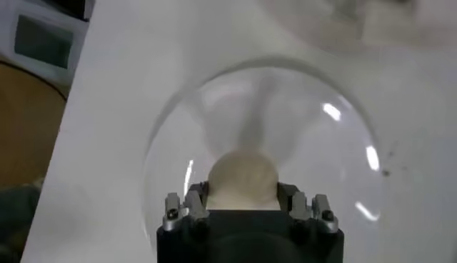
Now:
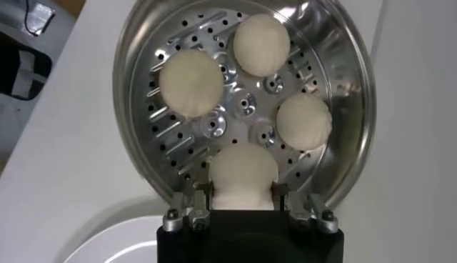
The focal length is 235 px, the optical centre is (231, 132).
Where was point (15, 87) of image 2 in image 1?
[87, 9]
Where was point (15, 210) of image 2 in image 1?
[109, 65]
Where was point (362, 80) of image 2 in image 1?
out of view
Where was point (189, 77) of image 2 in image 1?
out of view
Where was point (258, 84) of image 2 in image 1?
out of view
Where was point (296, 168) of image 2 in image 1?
out of view
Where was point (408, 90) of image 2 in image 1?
out of view
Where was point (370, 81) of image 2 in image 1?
out of view
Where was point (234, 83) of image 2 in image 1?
out of view
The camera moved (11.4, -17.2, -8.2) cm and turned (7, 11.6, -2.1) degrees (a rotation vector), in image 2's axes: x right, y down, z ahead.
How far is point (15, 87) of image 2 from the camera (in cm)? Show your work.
In image 1: (87, 9)
Lens distortion: small
Corrected for the turn = (87, 9) rotated by (-7, -11.6, 2.1) degrees = (28, 21)
Shift in y = 21 − 87 = -66 px
Pixels from centre = 21 − 132 = -111 px
Depth = (focal length × move down − pixels from centre × move ahead) / shift = (235 × (-17.2) − (-111) × (-8.2)) / (-66) = (-4042 − 910.2) / (-66) = -4952.2 / (-66) = 75.0 cm
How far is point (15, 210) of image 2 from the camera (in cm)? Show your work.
In image 1: (109, 65)
Lens distortion: small
Corrected for the turn = (109, 65) rotated by (-7, -11.6, 2.1) degrees = (48, 82)
Shift in y = 82 − 210 = -128 px
Pixels from centre = 82 − 132 = -50 px
Depth = (focal length × move down − pixels from centre × move ahead) / shift = (235 × (-17.2) − (-50) × (-8.2)) / (-128) = (-4042 − 410) / (-128) = -4452 / (-128) = 34.8 cm
